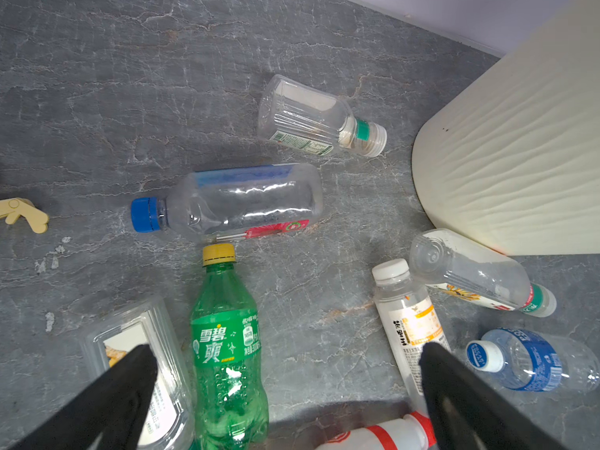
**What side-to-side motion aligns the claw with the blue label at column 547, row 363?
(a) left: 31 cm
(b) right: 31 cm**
b

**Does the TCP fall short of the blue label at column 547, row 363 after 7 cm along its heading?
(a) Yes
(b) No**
a

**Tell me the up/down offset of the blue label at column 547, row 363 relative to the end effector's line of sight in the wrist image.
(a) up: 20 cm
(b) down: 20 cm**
b

